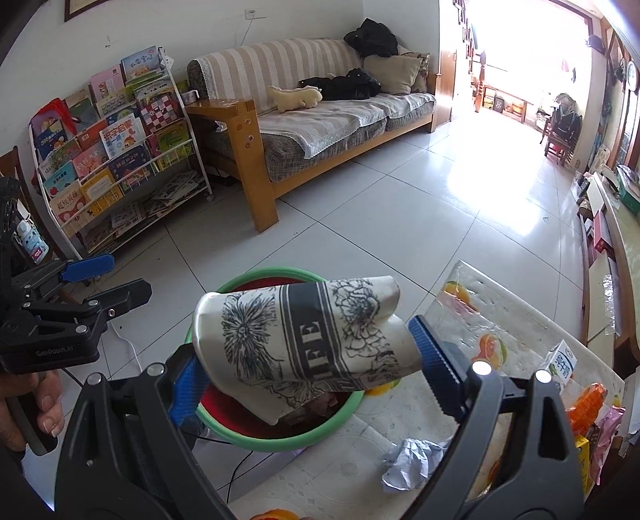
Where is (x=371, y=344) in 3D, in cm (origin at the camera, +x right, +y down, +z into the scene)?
(2.0, 3.5, 8.5)

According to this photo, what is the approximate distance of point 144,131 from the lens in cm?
92.4

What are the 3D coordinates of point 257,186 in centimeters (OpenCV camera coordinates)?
(-25.1, -26.8, 97.7)

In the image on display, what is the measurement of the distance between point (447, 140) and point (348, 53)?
3.766ft

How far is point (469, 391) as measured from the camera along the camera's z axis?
0.203ft

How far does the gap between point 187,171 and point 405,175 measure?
4.583 feet

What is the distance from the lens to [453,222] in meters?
1.096

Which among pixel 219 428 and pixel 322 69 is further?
pixel 322 69

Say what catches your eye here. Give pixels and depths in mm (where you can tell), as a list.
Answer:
- fruit-print cover (400, 419): 227 mm
- crumpled foil ball (412, 459)
- small milk carton (562, 366)
- orange wrapper (588, 404)
- crushed paper coffee cup (296, 336): 84 mm

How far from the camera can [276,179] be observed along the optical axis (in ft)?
3.329

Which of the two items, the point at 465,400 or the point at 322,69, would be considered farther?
the point at 322,69

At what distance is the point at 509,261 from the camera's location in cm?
89.6

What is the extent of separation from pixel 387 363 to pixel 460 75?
10.552 ft

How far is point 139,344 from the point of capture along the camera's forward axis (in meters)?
0.750

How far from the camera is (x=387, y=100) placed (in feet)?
4.536

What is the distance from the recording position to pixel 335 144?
43.92 inches

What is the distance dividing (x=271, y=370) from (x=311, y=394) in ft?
0.086

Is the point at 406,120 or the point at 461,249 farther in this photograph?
the point at 406,120
